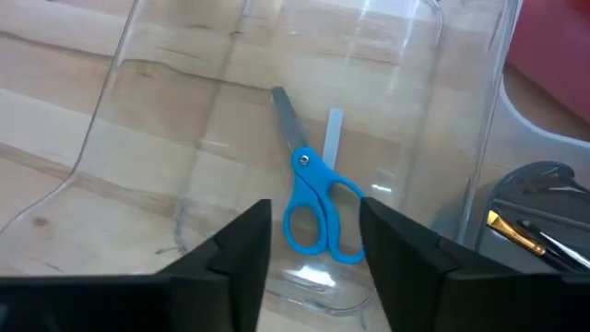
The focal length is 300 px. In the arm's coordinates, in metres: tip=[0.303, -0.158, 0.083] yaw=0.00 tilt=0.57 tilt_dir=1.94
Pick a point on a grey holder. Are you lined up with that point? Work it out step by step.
Grey holder: at (535, 217)
Spot straight below the gripper: (341, 215)
Offset right in the image ≈ 0.114 m
Offset up in the image ≈ -0.001 m
Image right, in the arm's axes = (cos(yaw), sin(yaw)) = (cos(0.00), sin(0.00)) = (1.000, 0.000)
Image up, in the arm's axes = (-sin(yaw), cos(yaw)) = (0.000, 1.000)
Move = offset right · image right + offset up · image up = 0.114 · (1.000, 0.000) + (-0.001) · (0.000, 1.000) = (0.114, -0.001) m
Goal = tip + move = (0.303, -0.158) + (0.114, -0.001) = (0.417, -0.159) m
Distance to move = √(0.114² + (-0.001)²) = 0.114 m
Lined up (within 0.02 m)? 0.114 ≥ 0.02, so no
